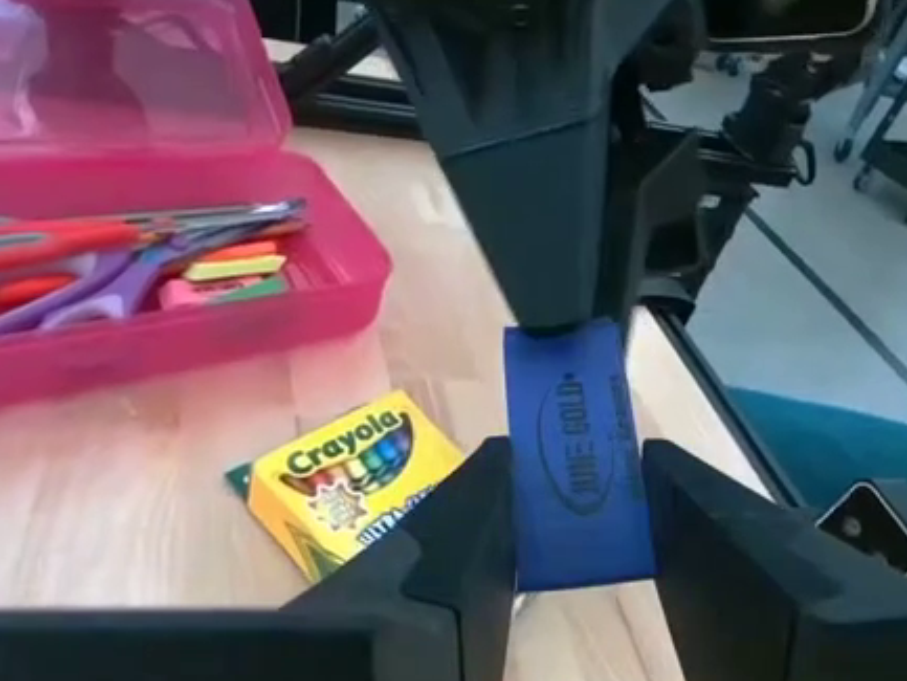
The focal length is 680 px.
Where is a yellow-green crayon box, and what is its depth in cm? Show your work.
Position in the image: (336, 485)
Edge pixels: (268, 529), (425, 417)
Apparent size = √((425 - 268)² + (529 - 417)²) = 193 px
Physical size ≈ 7.4 cm
Depth = focal length × physical size / apparent size = 680 × 7.4 / 193 = 26.1 cm
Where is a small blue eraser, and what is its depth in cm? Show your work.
Position in the image: (583, 516)
Edge pixels: (560, 336), (588, 586)
Apparent size = √((588 - 560)² + (586 - 336)²) = 252 px
Physical size ≈ 4.1 cm
Depth = focal length × physical size / apparent size = 680 × 4.1 / 252 = 11.1 cm
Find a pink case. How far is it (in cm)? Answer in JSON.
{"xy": [61, 93], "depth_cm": 36.8}
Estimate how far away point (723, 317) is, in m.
2.136
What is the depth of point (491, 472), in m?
0.092
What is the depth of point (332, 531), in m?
0.240
